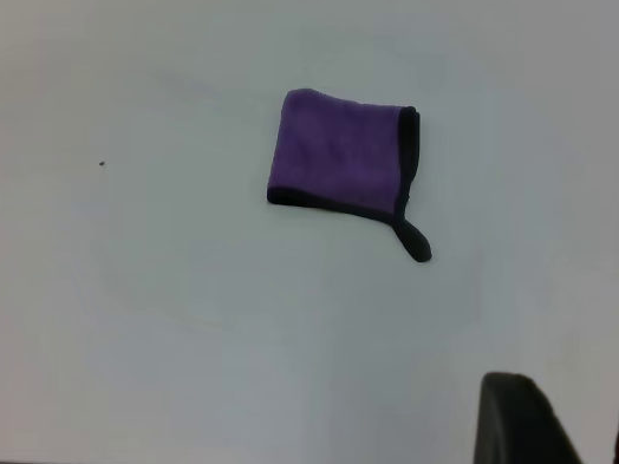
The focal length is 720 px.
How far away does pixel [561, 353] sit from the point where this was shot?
Approximately 507 mm.
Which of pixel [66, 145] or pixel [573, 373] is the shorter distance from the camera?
Pixel [573, 373] is nearer.
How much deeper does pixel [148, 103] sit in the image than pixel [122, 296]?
I'd say 108 mm.
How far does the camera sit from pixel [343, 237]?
The depth is 554 mm.
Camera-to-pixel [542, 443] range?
Estimated at 100 mm.
